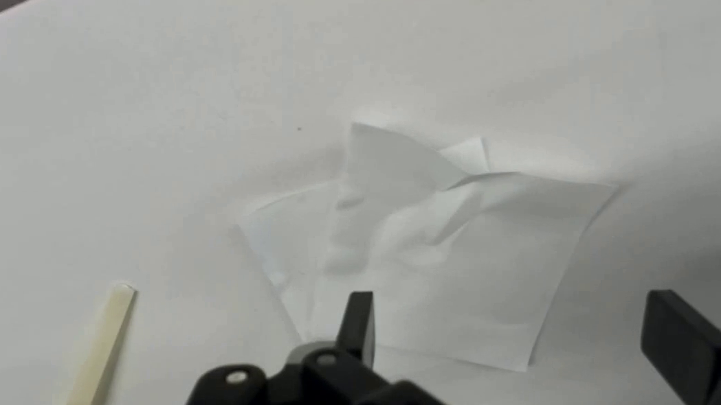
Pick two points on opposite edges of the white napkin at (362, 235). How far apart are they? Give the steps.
Real size: about 16.3 cm
Endpoints: (247, 218), (566, 265)
Size in the image = sqrt((566 - 247)^2 + (265 - 218)^2) = 322 px
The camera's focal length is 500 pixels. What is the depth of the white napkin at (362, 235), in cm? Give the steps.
Distance from the camera = focal length * real size / size in the image = 500 * 16.3 / 322 = 25.3 cm
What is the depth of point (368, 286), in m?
0.265
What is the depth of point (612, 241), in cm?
25.7
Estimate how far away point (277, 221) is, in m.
0.247
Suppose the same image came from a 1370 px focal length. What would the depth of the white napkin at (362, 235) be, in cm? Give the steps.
Distance from the camera = focal length * real size / size in the image = 1370 * 16.3 / 322 = 69.4 cm
